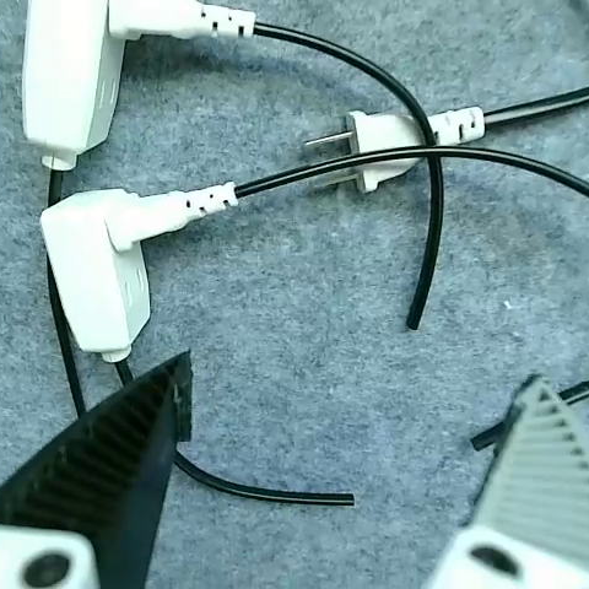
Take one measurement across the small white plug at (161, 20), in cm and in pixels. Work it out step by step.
Real span ≈ 3.8 cm
Opposite edges: (109, 20), (254, 20)
Span in the image = 254 − 109 = 145 px
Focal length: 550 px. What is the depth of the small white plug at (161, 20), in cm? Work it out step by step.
Distance from the camera = focal length × real span ÷ span in the image = 550 × 3.8 ÷ 145 = 14.4 cm
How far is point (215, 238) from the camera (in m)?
0.192
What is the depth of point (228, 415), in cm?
21.9
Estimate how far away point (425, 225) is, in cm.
18.4
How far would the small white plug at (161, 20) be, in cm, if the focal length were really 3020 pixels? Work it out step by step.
Distance from the camera = focal length × real span ÷ span in the image = 3020 × 3.8 ÷ 145 = 79.1 cm
